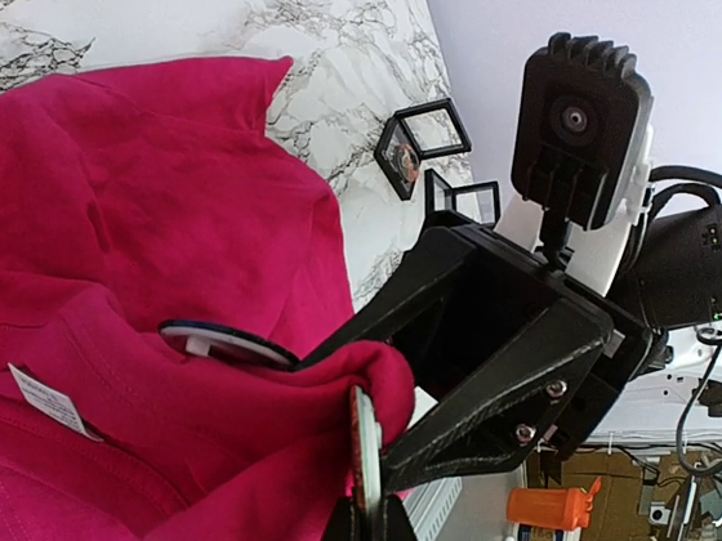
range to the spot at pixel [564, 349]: 11 cm.
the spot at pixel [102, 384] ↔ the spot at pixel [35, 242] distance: 8 cm.
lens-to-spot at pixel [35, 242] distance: 15 cm.
